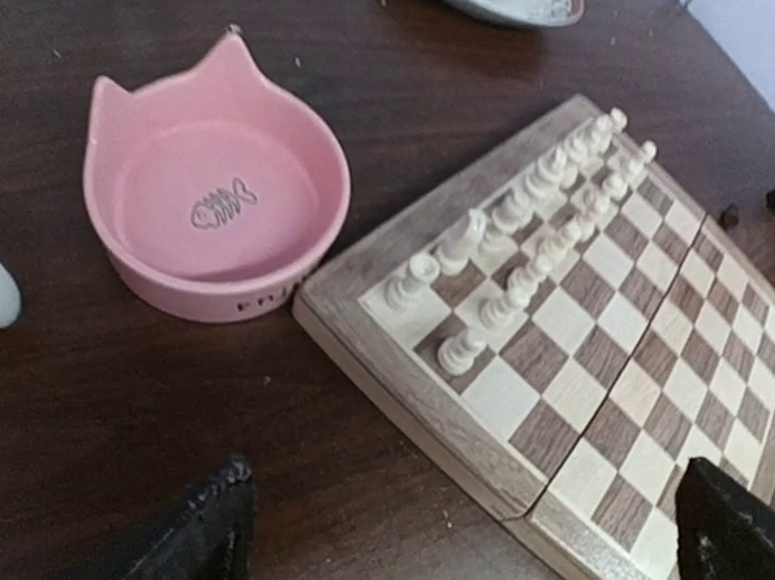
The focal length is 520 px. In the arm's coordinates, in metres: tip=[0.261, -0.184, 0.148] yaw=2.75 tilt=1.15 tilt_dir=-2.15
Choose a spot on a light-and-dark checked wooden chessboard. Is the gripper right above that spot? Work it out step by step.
Light-and-dark checked wooden chessboard: pixel (654, 355)
Spot straight below the gripper: (338, 534)
Error right in the picture ≈ 0.164 m
Error up in the picture ≈ 0.103 m
Picture right, in the arm's axes = (cos(yaw), sin(yaw)) = (cos(2.75), sin(2.75)) = (-0.924, 0.382)
Picture up, in the arm's axes = (-sin(yaw), cos(yaw)) = (-0.382, -0.924)
Move = error right * picture right + error up * picture up = 0.164 * (-0.924, 0.382) + 0.103 * (-0.382, -0.924) = (-0.191, -0.033) m
Target = tip + move = (0.261, -0.184) + (-0.191, -0.033) = (0.070, -0.217) m
Distance to move = sqrt((-0.191)^2 + (-0.033)^2) = 0.194 m
Lined up (within 0.02 m)? 0.194 >= 0.02, so no
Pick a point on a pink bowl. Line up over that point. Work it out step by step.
Pink bowl: pixel (218, 182)
Spot straight below the gripper: (338, 534)
Error right in the picture ≈ -0.089 m
Error up in the picture ≈ 0.154 m
Picture right, in the arm's axes = (cos(yaw), sin(yaw)) = (cos(2.75), sin(2.75)) = (-0.924, 0.382)
Picture up, in the arm's axes = (-sin(yaw), cos(yaw)) = (-0.382, -0.924)
Move = error right * picture right + error up * picture up = -0.089 * (-0.924, 0.382) + 0.154 * (-0.382, -0.924) = (0.023, -0.176) m
Target = tip + move = (0.261, -0.184) + (0.023, -0.176) = (0.284, -0.360) m
Distance to move = sqrt(0.023^2 + (-0.176)^2) = 0.177 m
Already lined up (within 0.02 m)? 0.177 >= 0.02, so no
